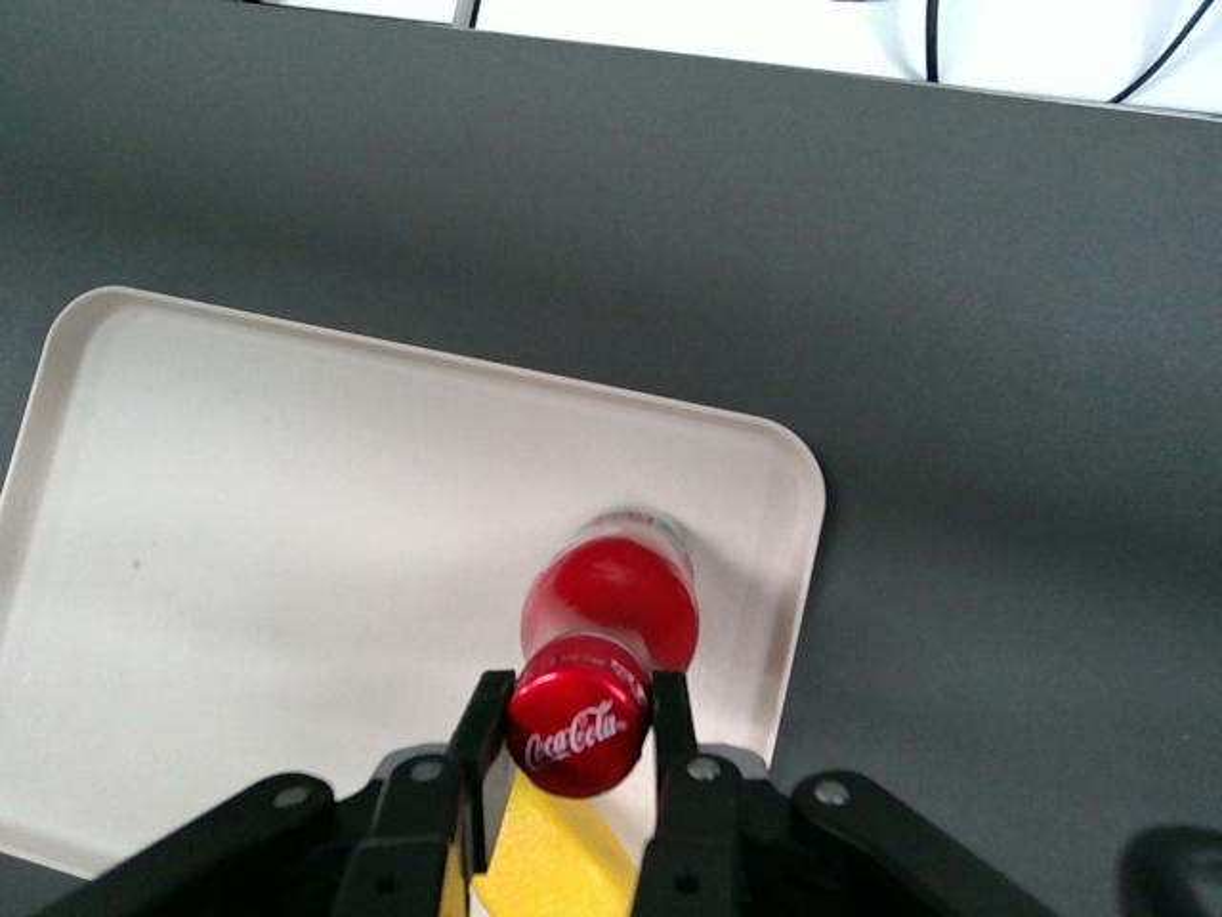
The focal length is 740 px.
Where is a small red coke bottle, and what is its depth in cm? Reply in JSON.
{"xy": [608, 612], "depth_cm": 18.2}
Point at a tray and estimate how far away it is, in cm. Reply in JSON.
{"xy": [277, 530], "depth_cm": 34.2}
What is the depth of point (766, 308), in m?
0.330
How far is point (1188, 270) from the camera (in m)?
0.315
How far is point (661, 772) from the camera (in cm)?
11.4
